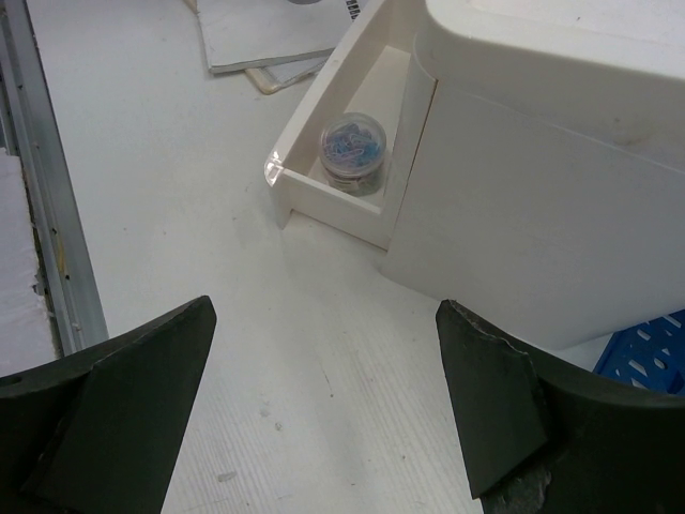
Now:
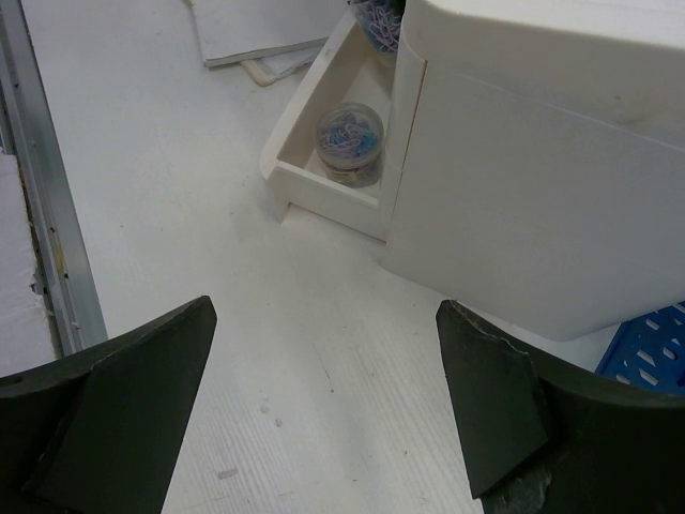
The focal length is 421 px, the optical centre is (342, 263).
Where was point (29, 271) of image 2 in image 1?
[31, 272]
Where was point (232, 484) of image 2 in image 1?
[232, 487]
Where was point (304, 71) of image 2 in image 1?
[309, 80]
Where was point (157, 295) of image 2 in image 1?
[159, 297]
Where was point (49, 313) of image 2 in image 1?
[50, 314]
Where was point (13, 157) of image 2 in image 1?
[16, 158]
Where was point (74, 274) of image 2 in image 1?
[76, 276]
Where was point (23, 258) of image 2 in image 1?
[25, 259]
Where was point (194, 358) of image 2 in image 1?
on the gripper
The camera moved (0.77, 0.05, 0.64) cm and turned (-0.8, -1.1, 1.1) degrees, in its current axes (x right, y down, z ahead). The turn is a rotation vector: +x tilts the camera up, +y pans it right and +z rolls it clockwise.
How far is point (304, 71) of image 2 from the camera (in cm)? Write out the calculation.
Match in image 1: (309, 80)
Lens distortion: small
With the camera's turn undone = (309, 80) rotated by (0.8, 1.1, -1.1) degrees = (313, 74)
Disparity in x = 313 - 304 = 9 px, too small to triangulate
Estimated depth ~ 44.9 cm
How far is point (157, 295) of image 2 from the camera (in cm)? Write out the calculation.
Match in image 1: (159, 297)
Lens distortion: small
With the camera's turn undone = (159, 297) rotated by (0.8, 1.1, -1.1) degrees = (169, 294)
Disparity in x = 169 - 157 = 12 px
Pixels from centre = 169 - 342 = -173 px
Depth = (focal length * move right - pixels from centre * move ahead) / disparity = (421 * 0.77 - (-173) * 0.64) / 12 = (324.17 - (-110.72)) / 12 = 434.89 / 12 = 36.2 cm
